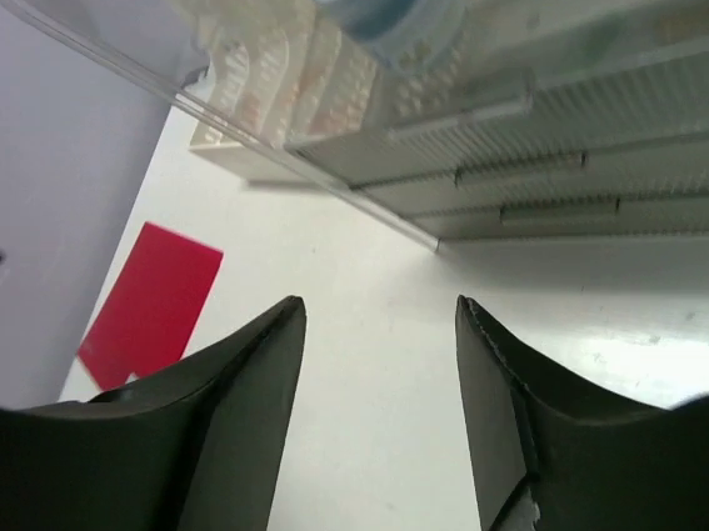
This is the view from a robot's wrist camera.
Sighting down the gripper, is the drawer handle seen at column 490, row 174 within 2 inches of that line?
No
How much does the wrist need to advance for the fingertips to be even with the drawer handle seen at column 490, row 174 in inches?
Approximately 4.4 inches
